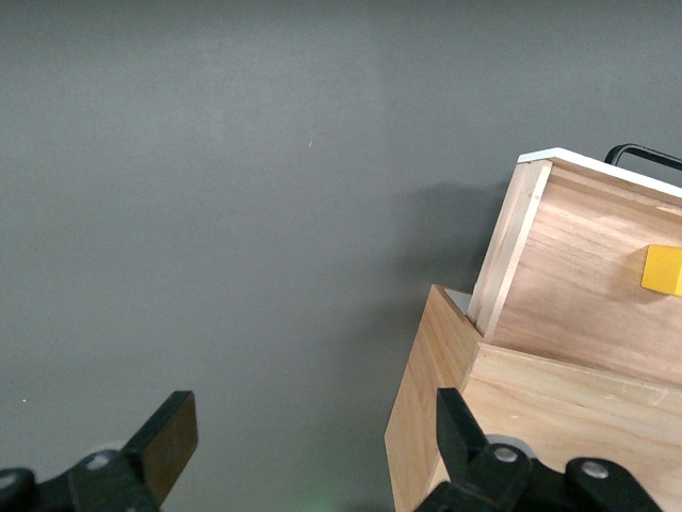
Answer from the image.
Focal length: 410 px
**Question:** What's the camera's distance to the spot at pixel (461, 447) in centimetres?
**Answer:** Approximately 11.8cm.

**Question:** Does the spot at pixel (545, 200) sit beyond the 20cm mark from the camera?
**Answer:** Yep.

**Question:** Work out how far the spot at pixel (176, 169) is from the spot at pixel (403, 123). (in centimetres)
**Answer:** Approximately 30.5cm.

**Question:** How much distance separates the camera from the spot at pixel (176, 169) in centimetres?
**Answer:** Approximately 54.7cm.

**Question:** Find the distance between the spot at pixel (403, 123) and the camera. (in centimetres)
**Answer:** Approximately 53.4cm.

